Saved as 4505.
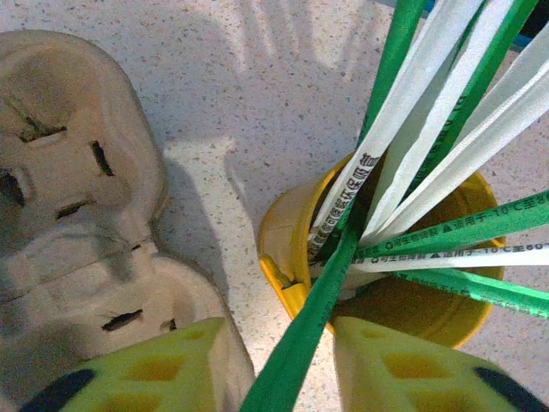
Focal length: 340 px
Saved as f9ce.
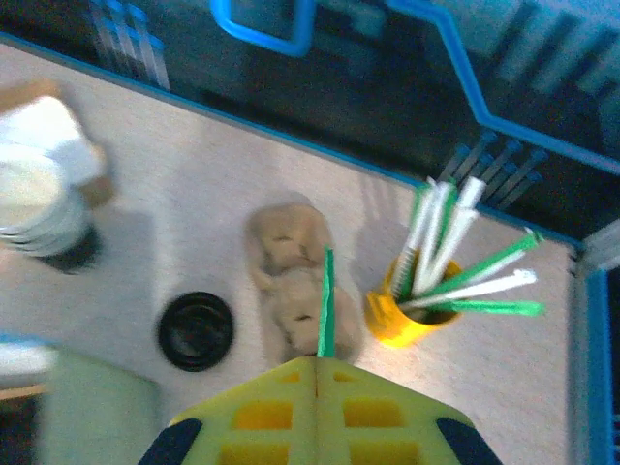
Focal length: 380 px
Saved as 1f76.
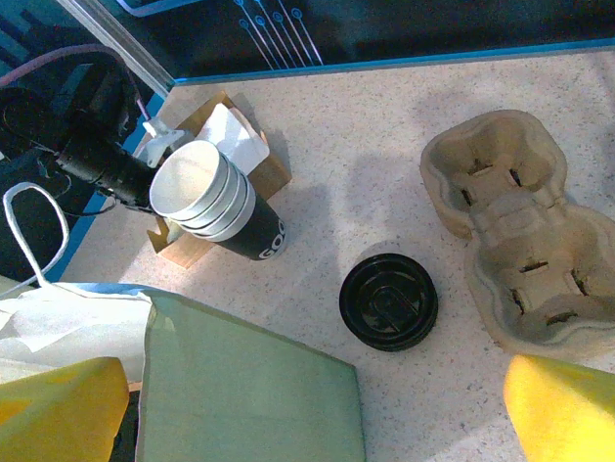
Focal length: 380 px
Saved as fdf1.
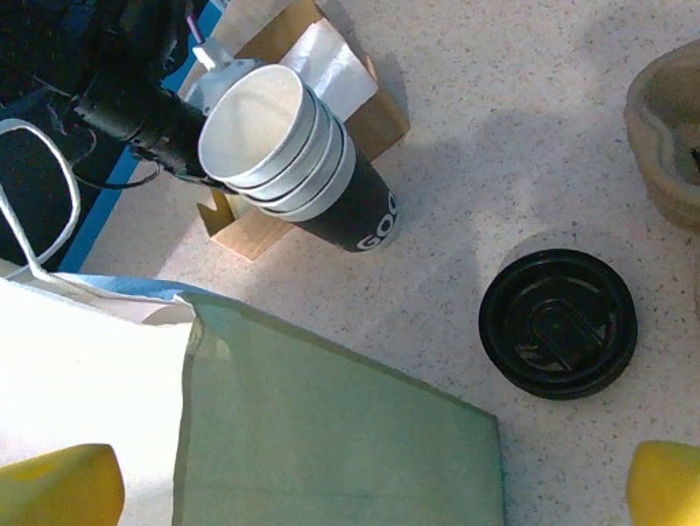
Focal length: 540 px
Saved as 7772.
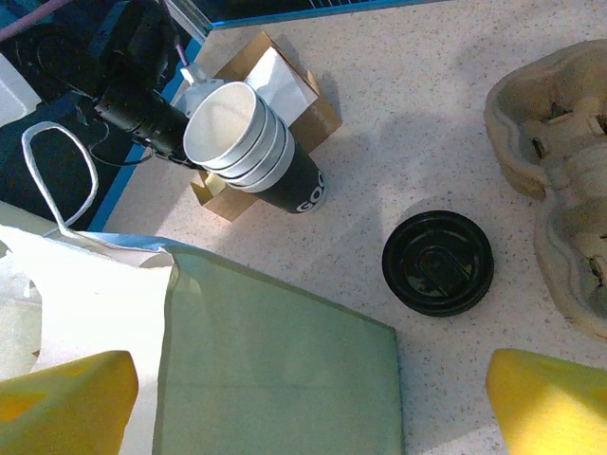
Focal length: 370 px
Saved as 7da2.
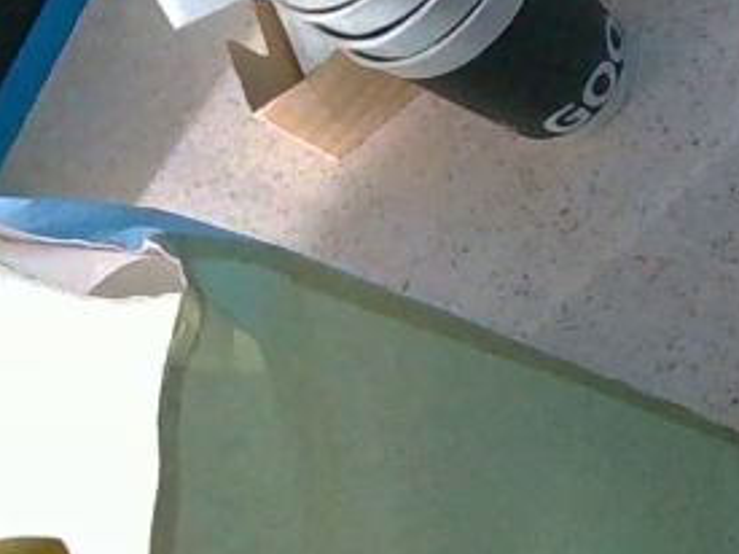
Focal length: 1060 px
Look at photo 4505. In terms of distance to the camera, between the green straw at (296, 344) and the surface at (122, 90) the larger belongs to the surface at (122, 90).
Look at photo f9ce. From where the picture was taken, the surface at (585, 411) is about 490 mm away.
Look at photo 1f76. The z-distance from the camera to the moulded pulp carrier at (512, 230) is 295 mm.
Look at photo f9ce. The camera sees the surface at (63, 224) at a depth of 384 mm.
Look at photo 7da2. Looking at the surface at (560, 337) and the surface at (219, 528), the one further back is the surface at (560, 337).
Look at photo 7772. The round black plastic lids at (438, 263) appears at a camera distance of 328 mm.
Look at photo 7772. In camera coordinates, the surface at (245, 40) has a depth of 691 mm.
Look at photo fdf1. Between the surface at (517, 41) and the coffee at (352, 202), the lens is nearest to the coffee at (352, 202).
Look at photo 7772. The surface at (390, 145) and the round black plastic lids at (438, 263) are 166 mm apart.
